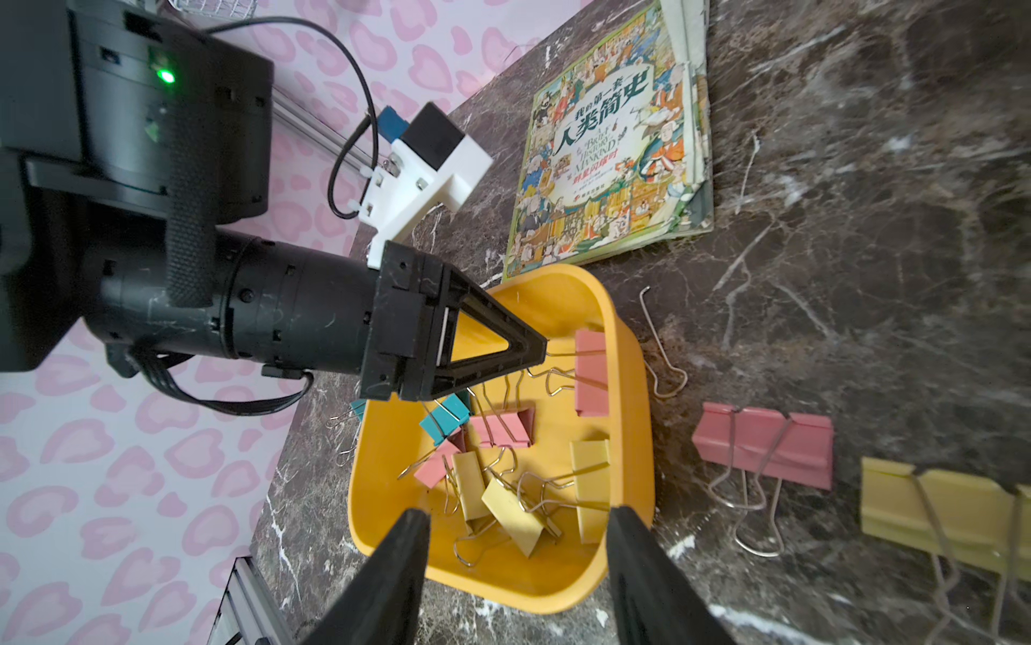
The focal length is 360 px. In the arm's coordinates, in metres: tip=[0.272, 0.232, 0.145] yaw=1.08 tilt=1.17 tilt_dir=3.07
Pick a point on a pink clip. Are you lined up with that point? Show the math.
Pink clip: at (803, 455)
Where the gripper would land if lowered straight down: (697, 543)
Gap right in the image ≈ 0.055 m
Gap up in the image ≈ 0.028 m
Image right, in the arm's axes = (cos(yaw), sin(yaw)) = (cos(1.08), sin(1.08)) = (0.471, 0.882)
Image up, in the arm's axes = (-sin(yaw), cos(yaw)) = (-0.882, 0.471)
Move = gap right × image right + gap up × image up = 0.055 × (0.471, 0.882) + 0.028 × (-0.882, 0.471) = (0.001, 0.062) m
Goal = tip + move = (0.272, 0.232) + (0.001, 0.062) = (0.273, 0.294) m
Length of the move = √(0.001² + 0.062²) = 0.062 m
Lined up (within 0.02 m)? 0.062 ≥ 0.02, so no
